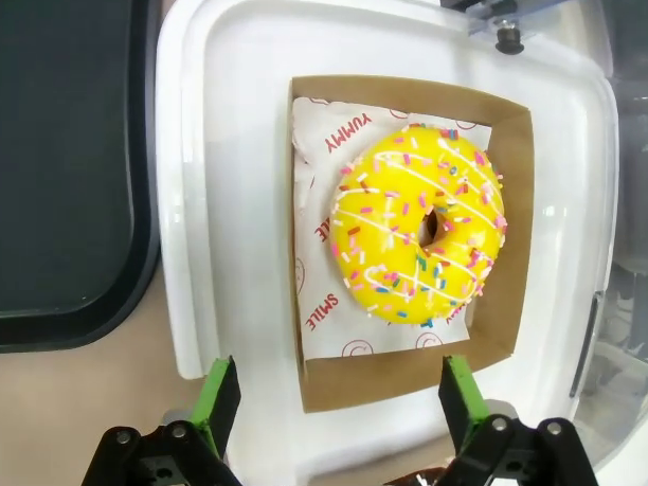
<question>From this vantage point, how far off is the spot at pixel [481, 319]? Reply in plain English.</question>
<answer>The camera sees the spot at pixel [481, 319] at a depth of 20.7cm.</answer>
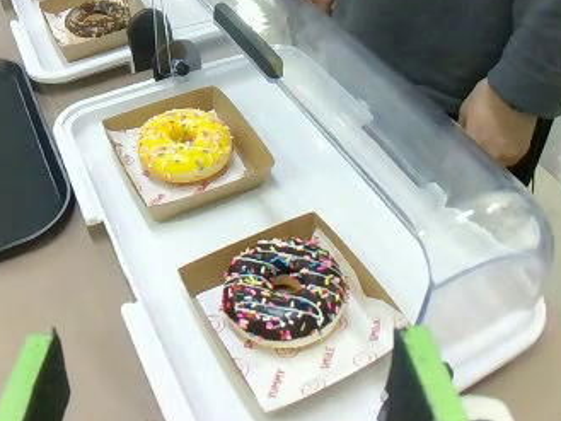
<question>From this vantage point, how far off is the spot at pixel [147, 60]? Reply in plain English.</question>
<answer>The camera sees the spot at pixel [147, 60] at a depth of 71.2cm.</answer>
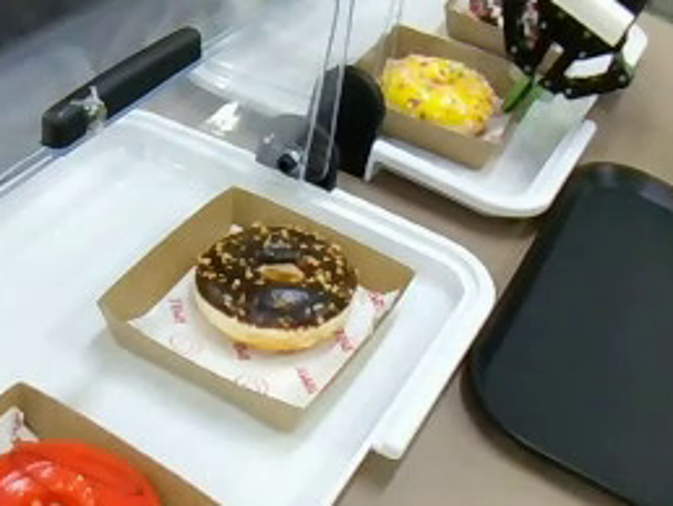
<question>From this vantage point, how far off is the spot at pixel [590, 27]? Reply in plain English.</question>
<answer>The camera sees the spot at pixel [590, 27] at a depth of 64.2cm.</answer>
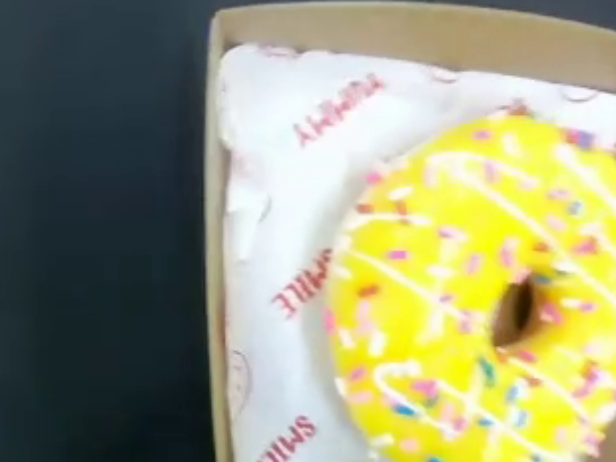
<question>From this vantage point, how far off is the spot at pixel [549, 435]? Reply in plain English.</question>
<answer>The camera sees the spot at pixel [549, 435] at a depth of 16.4cm.</answer>
